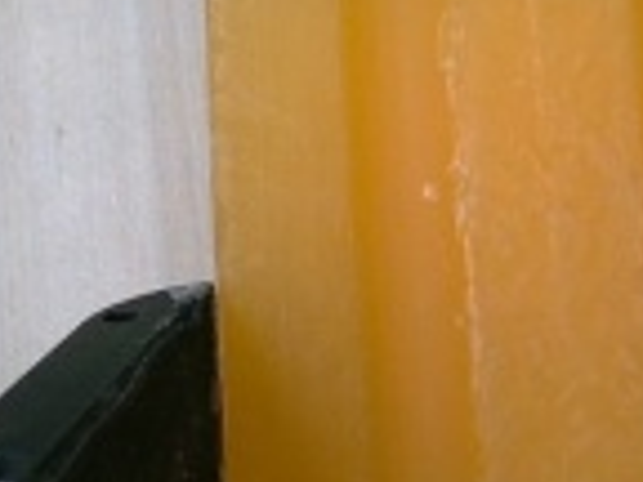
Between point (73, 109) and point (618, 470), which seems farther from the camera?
point (73, 109)

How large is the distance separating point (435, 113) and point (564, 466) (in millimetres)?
39

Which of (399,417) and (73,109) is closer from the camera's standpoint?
(399,417)

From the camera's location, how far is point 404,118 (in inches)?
4.03

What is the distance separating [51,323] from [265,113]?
10.2 centimetres

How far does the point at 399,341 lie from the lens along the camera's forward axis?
9.9 centimetres

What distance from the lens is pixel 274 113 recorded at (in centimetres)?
10.5

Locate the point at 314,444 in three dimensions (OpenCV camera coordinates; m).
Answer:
(0.000, 0.020, 0.096)

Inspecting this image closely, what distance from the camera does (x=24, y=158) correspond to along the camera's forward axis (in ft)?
0.648

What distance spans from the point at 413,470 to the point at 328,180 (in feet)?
0.102

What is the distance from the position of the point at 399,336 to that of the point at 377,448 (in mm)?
11

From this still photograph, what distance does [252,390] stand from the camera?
8.4 cm

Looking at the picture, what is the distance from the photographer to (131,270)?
192 millimetres

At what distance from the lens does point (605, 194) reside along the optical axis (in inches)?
3.84

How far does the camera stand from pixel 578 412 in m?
0.095

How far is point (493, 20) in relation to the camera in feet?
0.334

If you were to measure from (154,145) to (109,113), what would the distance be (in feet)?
0.035

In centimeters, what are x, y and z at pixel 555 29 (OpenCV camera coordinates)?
(2.5, -2.2, 10.1)

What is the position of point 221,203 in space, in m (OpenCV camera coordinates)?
(-0.010, -0.004, 0.104)

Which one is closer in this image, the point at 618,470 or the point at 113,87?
the point at 618,470

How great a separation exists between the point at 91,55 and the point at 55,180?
0.99 inches
